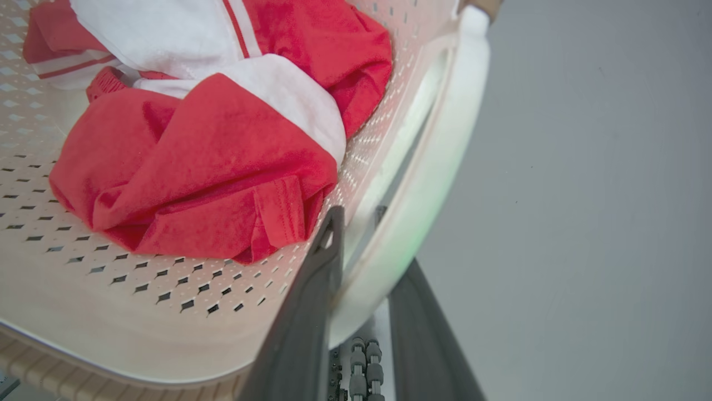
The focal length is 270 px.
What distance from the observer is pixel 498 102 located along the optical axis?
0.422m

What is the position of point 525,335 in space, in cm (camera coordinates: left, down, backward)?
(-21.0, 17.0, -32.8)

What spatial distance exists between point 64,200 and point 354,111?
19.8 centimetres

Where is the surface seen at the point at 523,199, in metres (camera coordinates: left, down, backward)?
(-0.203, 0.004, -0.326)

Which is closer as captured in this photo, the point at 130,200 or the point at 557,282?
the point at 130,200

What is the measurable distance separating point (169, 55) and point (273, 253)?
0.514ft

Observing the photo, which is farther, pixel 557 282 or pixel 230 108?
pixel 557 282

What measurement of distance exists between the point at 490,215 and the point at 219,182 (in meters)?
0.293

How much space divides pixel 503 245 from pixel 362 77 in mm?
259

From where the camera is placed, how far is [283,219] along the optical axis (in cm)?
17.0

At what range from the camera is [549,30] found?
0.420 m

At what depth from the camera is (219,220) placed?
6.42 inches

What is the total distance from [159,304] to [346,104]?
0.557ft

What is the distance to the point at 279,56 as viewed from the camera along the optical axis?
0.603ft

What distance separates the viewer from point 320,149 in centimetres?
17.6

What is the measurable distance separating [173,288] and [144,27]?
0.180m

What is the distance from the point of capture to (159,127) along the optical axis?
0.170 m

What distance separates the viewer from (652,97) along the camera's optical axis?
17.23 inches

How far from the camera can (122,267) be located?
15.4cm

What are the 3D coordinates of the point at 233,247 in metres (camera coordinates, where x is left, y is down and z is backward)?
(0.075, 0.031, -0.169)
